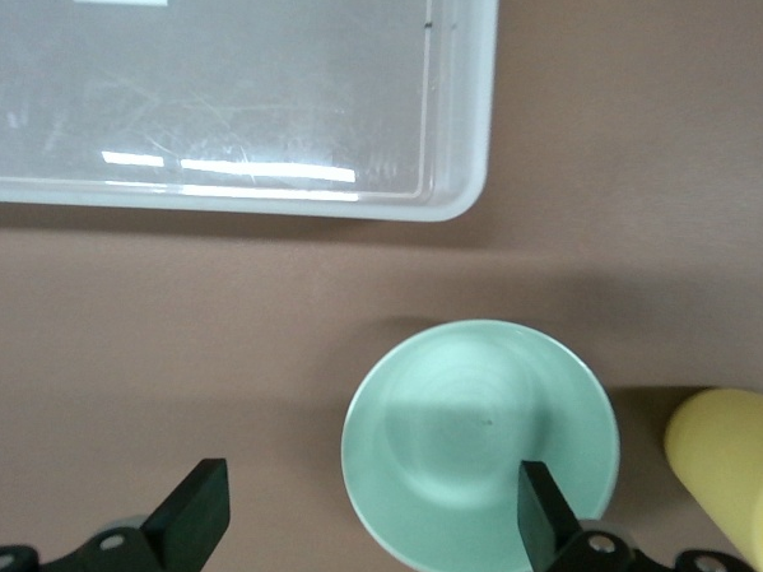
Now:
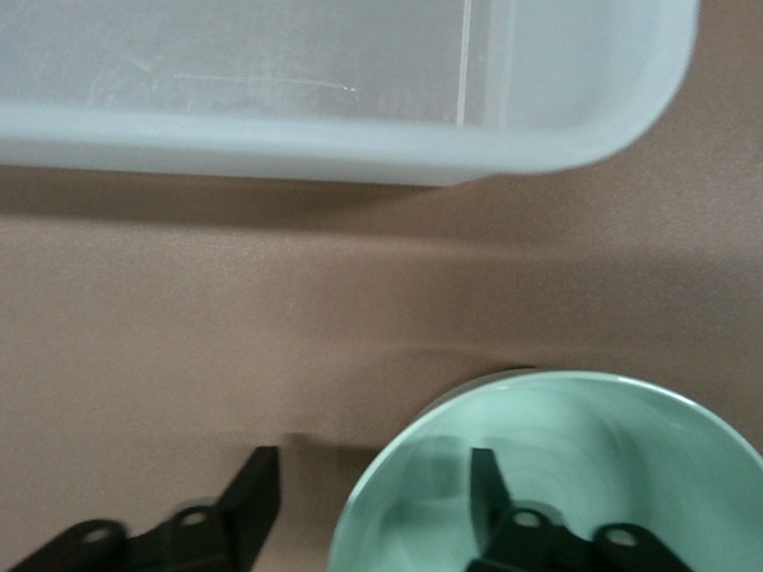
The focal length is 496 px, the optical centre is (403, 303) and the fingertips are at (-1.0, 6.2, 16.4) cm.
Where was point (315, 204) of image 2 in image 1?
[330, 224]
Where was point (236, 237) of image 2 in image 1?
[280, 245]
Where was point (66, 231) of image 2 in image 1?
[169, 243]
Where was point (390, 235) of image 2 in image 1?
[378, 243]
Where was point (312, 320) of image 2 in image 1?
[329, 298]
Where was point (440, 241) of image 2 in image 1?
[409, 247]
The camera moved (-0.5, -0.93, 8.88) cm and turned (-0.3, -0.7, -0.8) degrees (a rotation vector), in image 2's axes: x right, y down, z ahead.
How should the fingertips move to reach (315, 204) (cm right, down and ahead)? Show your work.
Match in image 1: (330, 224)
Lens distortion: small
With the camera's turn undone = (330, 224) rotated by (0.3, 0.7, 0.8) degrees = (337, 221)
Shift in x = 337 − 315 = 22 px
Pixels from centre = 337 − 403 = -66 px
Depth = (focal length × move right − pixels from centre × move ahead) / shift = (496 × (-0.5) − (-66) × 8.88) / 22 = (-248 − (-586.08)) / 22 = 338.08 / 22 = 15.4 cm
Right of the camera = (x − centre x) × depth / focal length = (315 − 403) × 15.4 / 496 = -2.7 cm
Down from the camera = (y − centre y) × depth / focal length = (204 − 303) × 15.4 / 496 = -3.1 cm
Offset = (right, down, depth) − fingertips = (-2.7, -3.1, 15.4) − (-1.0, 6.2, 16.4) = (-1.7, -9.3, -1.0) cm
Between the fingers? no
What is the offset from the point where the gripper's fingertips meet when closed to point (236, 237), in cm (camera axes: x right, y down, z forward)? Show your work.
Match in image 1: (280, 245)
Lens distortion: small
With the camera's turn undone = (280, 245) rotated by (0.3, 0.7, 0.8) degrees = (287, 241)
Shift in x = 287 − 236 = 51 px
Pixels from centre = 287 − 403 = -116 px
Depth = (focal length × move right − pixels from centre × move ahead) / shift = (496 × (-0.5) − (-116) × 8.88) / 51 = (-248 − (-1030.08)) / 51 = 782.08 / 51 = 15.3 cm
Right of the camera = (x − centre x) × depth / focal length = (236 − 403) × 15.3 / 496 = -5.2 cm
Down from the camera = (y − centre y) × depth / focal length = (237 − 303) × 15.3 / 496 = -2.0 cm
Offset = (right, down, depth) − fingertips = (-5.2, -2.0, 15.3) − (-1.0, 6.2, 16.4) = (-4.2, -8.2, -1.1) cm
Between the fingers? no
